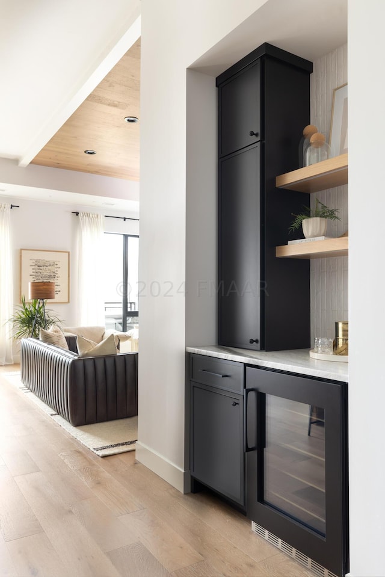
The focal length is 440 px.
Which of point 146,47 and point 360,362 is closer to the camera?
point 360,362

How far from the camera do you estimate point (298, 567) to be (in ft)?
6.08

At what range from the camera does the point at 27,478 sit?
2.77 meters

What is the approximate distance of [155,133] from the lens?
2.98 meters

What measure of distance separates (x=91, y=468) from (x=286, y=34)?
2843mm

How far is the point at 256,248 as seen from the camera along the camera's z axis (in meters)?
2.44

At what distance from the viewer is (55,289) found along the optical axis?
7.94 m

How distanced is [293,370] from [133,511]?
1193 millimetres

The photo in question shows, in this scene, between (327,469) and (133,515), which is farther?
(133,515)

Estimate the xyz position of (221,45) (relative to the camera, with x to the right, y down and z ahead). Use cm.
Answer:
(16, -132, 242)

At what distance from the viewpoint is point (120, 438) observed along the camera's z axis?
354 centimetres

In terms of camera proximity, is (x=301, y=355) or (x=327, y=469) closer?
(x=327, y=469)

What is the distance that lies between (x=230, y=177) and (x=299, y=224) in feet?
1.74

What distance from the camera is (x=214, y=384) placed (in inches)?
94.3

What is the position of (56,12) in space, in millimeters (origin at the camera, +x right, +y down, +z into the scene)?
(-1007, -2036, 3281)

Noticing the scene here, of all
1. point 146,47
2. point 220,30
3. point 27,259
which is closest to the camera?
point 220,30

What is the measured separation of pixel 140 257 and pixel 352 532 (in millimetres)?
2094

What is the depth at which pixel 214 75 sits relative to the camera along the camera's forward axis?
2770 millimetres

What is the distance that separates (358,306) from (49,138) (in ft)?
16.3

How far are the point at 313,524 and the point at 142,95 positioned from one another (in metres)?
2.80

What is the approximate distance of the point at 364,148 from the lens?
1.60 meters

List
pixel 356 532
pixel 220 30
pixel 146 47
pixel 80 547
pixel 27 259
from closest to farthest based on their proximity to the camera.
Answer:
pixel 356 532, pixel 80 547, pixel 220 30, pixel 146 47, pixel 27 259

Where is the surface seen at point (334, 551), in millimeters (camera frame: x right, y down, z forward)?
(540, 1002, 1692)
